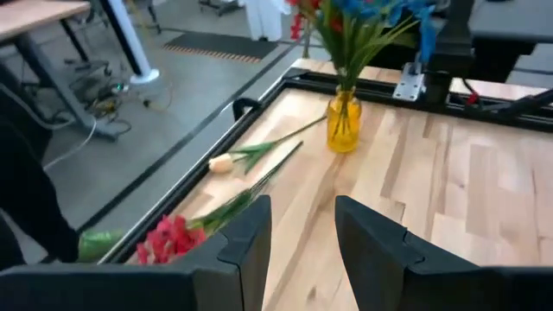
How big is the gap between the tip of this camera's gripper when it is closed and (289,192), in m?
0.39

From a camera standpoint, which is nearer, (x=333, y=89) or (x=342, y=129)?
(x=342, y=129)

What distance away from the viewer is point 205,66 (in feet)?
9.61

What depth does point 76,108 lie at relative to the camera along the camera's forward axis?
2.13m

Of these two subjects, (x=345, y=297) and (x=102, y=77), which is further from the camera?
(x=102, y=77)

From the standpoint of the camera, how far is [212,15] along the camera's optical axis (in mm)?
4135

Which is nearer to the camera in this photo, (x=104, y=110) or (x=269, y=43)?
(x=104, y=110)

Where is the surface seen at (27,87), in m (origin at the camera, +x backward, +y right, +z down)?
(-2.611, -2.375, -0.665)

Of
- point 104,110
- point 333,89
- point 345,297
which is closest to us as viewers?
point 345,297

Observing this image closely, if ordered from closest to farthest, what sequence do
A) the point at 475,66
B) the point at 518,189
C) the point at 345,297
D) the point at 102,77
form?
the point at 345,297, the point at 518,189, the point at 475,66, the point at 102,77

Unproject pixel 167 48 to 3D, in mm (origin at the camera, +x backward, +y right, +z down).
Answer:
(-3386, -1361, -1332)

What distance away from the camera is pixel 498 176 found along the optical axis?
1.564 ft

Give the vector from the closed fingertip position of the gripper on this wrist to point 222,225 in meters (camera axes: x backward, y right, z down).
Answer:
(-0.339, -0.101, 0.088)

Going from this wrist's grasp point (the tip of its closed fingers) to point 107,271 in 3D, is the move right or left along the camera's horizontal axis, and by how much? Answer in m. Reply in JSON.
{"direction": "left", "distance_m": 0.032}

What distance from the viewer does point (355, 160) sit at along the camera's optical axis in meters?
0.54

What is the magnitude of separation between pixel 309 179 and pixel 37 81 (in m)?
3.26

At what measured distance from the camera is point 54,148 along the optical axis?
2.12 meters

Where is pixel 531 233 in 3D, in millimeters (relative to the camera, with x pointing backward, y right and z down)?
(-398, 363, 109)

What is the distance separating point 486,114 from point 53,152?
261.0 cm

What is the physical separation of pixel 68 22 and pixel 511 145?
3.76m

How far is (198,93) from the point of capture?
99.71 inches

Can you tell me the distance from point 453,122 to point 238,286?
66.6cm

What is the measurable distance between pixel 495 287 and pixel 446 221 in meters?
0.46

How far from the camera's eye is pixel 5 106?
1.80 m

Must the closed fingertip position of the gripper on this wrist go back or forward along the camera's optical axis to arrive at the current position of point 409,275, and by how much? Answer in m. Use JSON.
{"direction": "back", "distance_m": 0.053}

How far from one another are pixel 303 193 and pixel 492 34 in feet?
2.33

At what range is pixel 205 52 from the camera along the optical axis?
3.19 metres
